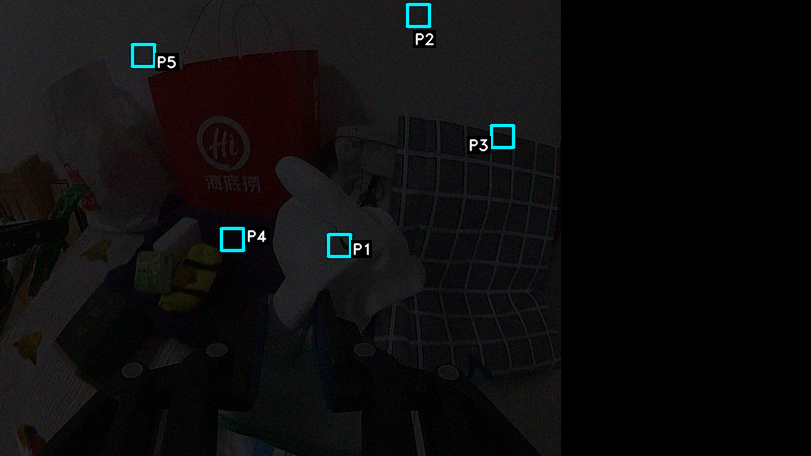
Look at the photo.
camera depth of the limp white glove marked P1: 4.8 in
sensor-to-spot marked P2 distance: 11.1 in
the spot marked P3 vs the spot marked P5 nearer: the spot marked P3
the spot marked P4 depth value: 17.5 in
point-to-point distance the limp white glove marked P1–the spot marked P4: 13.3 in
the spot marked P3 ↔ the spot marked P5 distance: 24.5 in
